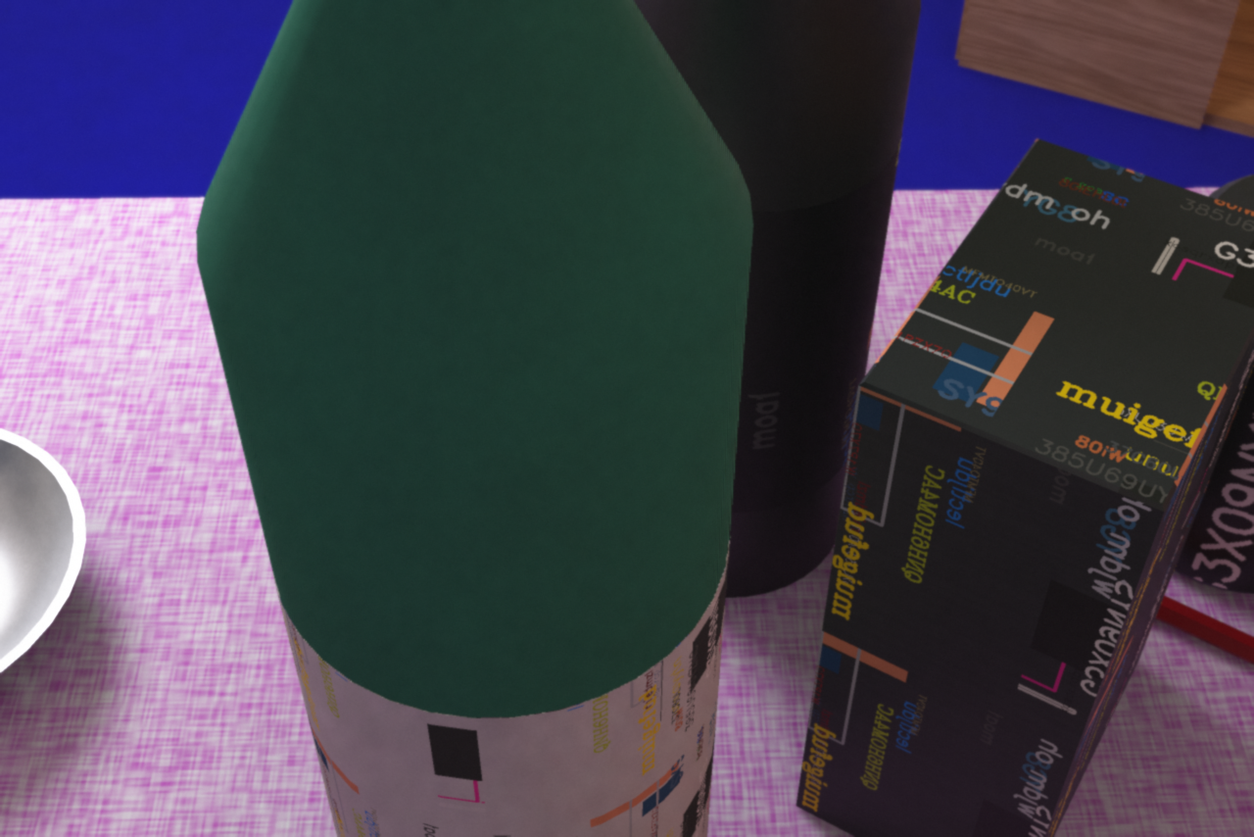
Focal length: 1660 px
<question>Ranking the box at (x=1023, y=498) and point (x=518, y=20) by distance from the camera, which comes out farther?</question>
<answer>the box at (x=1023, y=498)</answer>
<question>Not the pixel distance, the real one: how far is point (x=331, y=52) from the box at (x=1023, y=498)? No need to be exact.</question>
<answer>roughly 0.17 meters</answer>
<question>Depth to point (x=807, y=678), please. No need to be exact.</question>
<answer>roughly 0.48 meters</answer>
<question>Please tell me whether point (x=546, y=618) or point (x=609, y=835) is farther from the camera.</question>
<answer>point (x=609, y=835)</answer>
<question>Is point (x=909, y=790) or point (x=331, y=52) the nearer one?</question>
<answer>point (x=331, y=52)</answer>
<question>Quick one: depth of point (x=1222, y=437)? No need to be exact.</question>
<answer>roughly 0.40 meters</answer>
